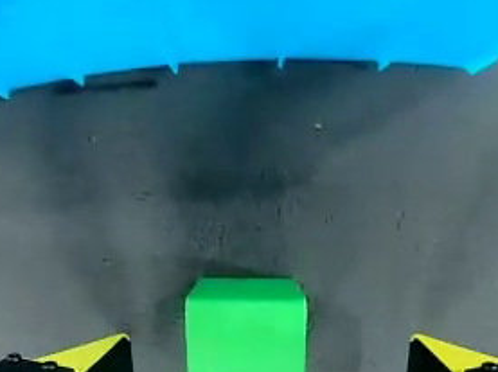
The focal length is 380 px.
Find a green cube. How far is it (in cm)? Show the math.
Position in the image: (245, 326)
Endpoints: (187, 342), (306, 342)
Size in the image = 306 - 187 = 119 px
True size ≈ 2.9 cm
Distance = focal length · true size / size in the image = 380 · 2.9 / 119 = 9.3 cm
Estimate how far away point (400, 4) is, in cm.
7.9
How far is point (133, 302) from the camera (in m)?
0.116
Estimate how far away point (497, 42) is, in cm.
9.6
